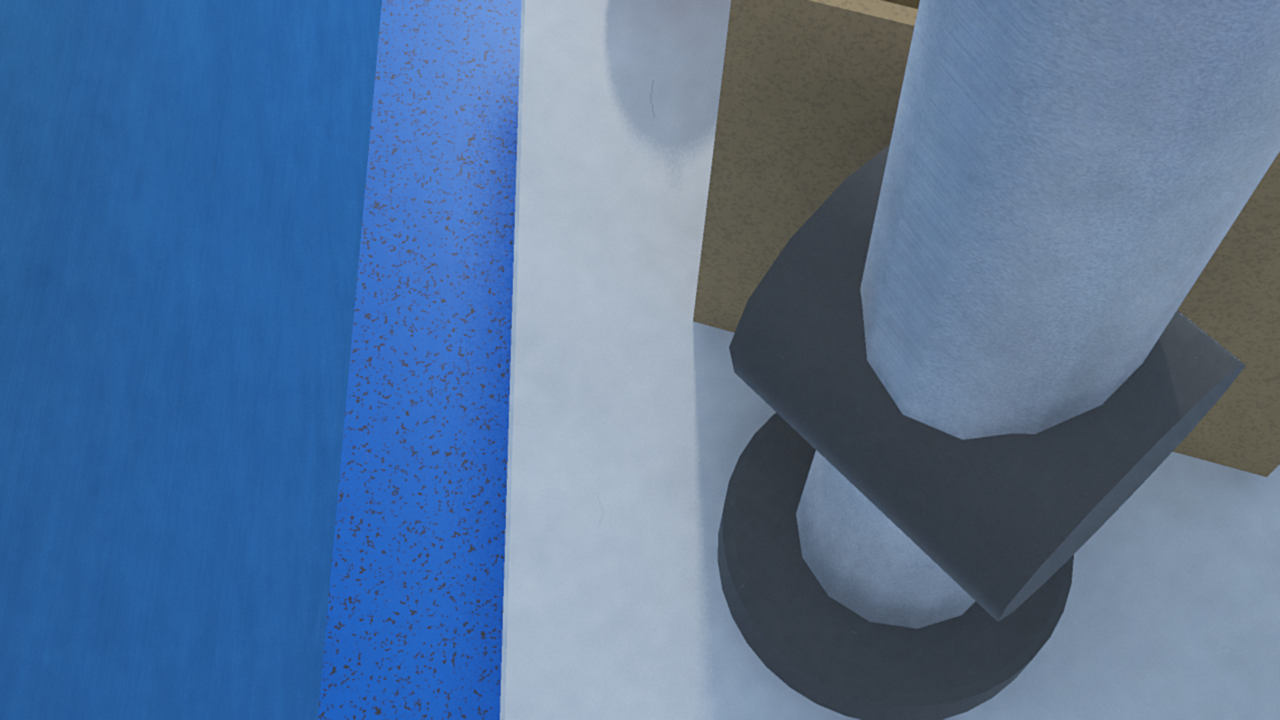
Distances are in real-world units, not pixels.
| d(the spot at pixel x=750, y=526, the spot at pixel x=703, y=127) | 22.7cm |
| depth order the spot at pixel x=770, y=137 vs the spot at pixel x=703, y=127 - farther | the spot at pixel x=703, y=127 |
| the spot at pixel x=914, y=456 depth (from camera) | 42.6cm |
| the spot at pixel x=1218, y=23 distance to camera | 24.4cm |
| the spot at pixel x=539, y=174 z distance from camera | 70.5cm |
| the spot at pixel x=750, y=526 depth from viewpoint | 58.3cm |
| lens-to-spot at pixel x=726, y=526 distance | 58.6cm |
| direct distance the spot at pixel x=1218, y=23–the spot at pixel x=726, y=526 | 36.9cm |
